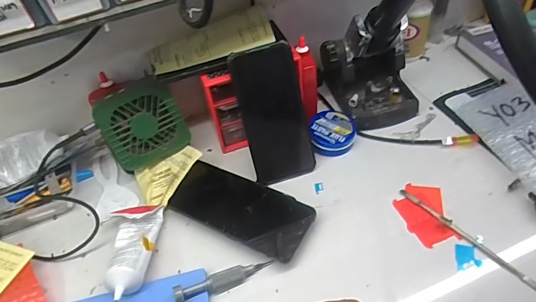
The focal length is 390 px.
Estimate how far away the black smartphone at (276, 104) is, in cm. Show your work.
Opposite edges: (256, 48), (290, 178)
True span across the view ≈ 16.6 cm
Apparent span = √((290 − 256)² + (178 − 48)²) = 134 px
Distance from the camera = focal length × true span ÷ apparent span = 390 × 16.6 ÷ 134 = 48.3 cm
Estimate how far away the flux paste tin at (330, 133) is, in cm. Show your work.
Opposite edges: (309, 133), (356, 133)
True span across the view ≈ 6.3 cm
Apparent span = 356 − 309 = 47 px
Distance from the camera = focal length × true span ÷ apparent span = 390 × 6.3 ÷ 47 = 52.3 cm
